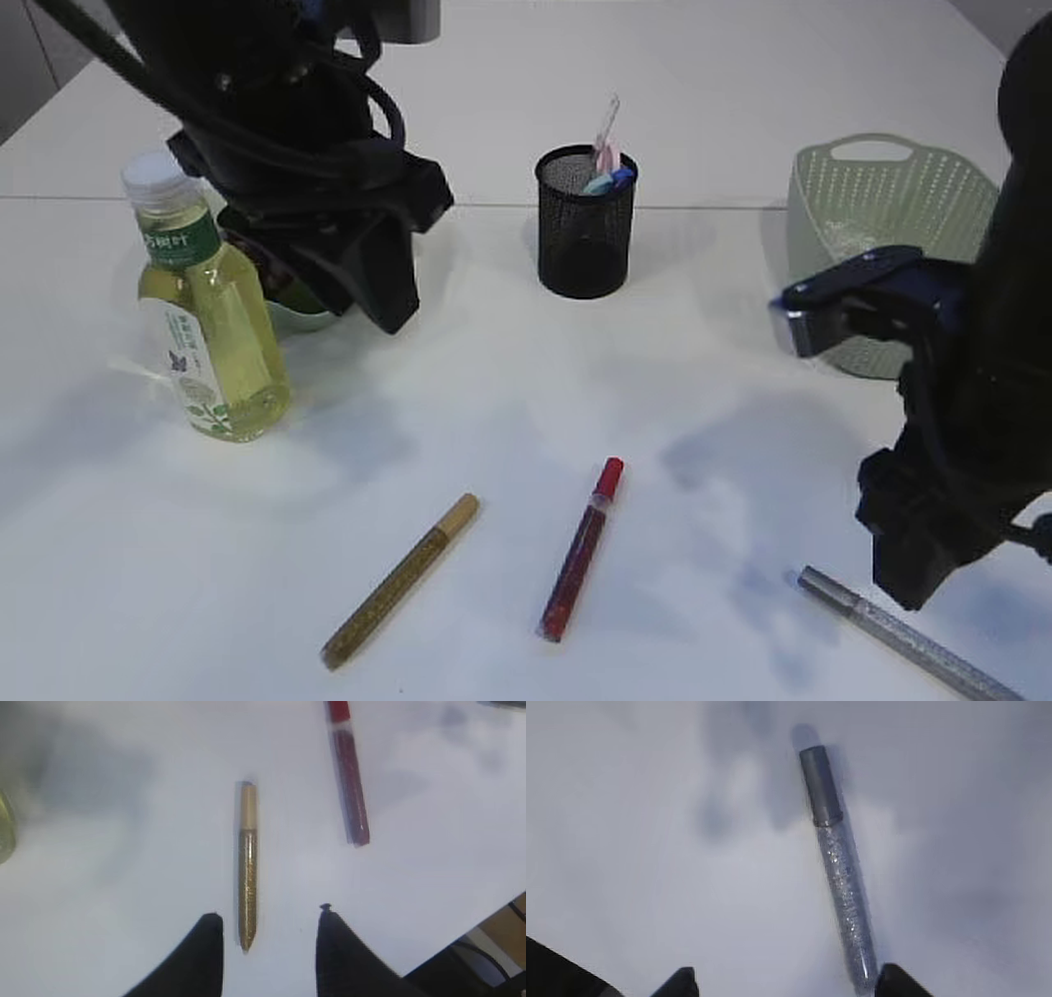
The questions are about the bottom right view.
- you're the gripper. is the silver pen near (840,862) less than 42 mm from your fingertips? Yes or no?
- no
